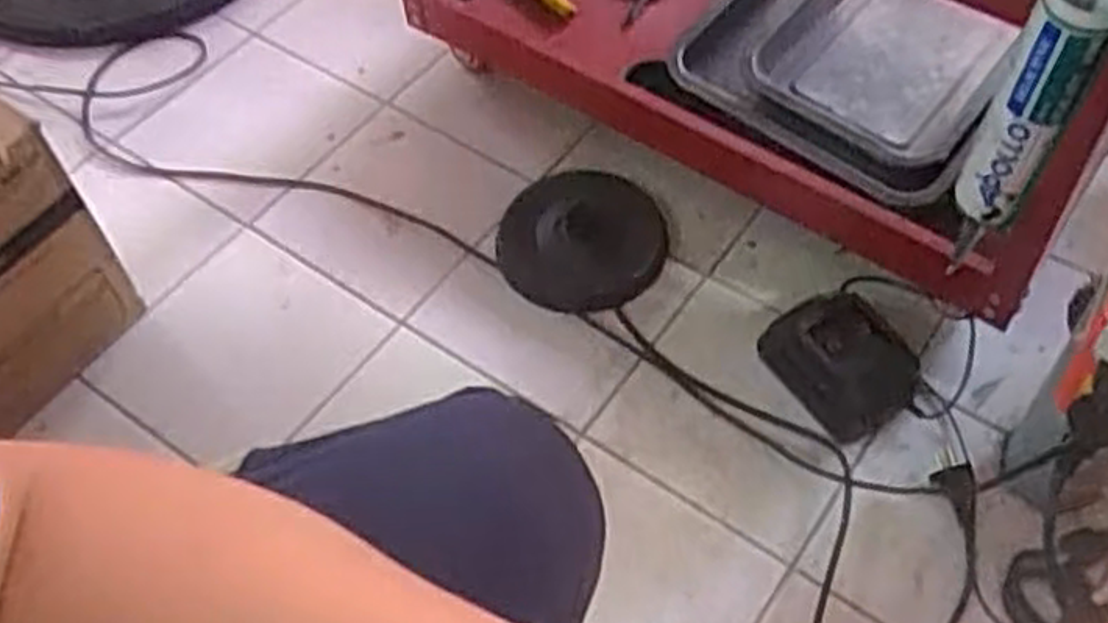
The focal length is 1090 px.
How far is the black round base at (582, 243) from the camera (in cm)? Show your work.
Edge pixels: (494, 243), (669, 243)
Real size ≈ 16.7 cm
Size in pixels = 669 - 494 = 175 px
Distance from the camera = focal length · real size / size in pixels = 1090 · 16.7 / 175 = 104.0 cm
